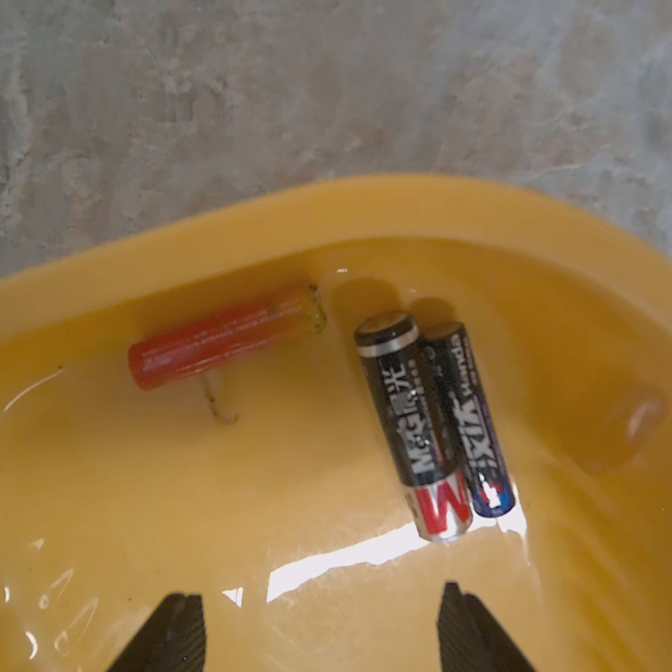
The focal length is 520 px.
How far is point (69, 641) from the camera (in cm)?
13.4
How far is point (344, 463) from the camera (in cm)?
12.0
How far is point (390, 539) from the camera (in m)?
0.12
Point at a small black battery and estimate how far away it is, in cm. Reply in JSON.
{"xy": [400, 378], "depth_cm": 11.3}
